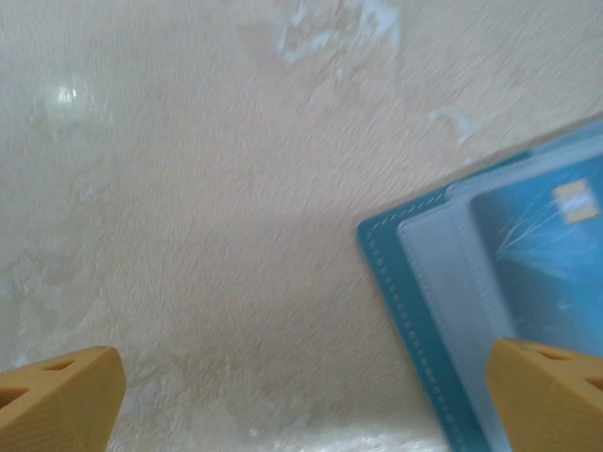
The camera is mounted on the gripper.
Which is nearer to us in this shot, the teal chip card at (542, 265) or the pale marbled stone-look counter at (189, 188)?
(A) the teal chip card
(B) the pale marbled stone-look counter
(A) the teal chip card
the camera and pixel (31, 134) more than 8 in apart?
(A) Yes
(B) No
(B) No
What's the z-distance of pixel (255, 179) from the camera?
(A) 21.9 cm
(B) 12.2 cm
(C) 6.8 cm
(B) 12.2 cm
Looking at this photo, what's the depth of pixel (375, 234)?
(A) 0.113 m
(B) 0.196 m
(A) 0.113 m
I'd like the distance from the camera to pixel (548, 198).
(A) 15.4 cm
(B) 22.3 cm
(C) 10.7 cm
(C) 10.7 cm
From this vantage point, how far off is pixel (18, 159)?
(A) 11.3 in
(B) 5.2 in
(B) 5.2 in
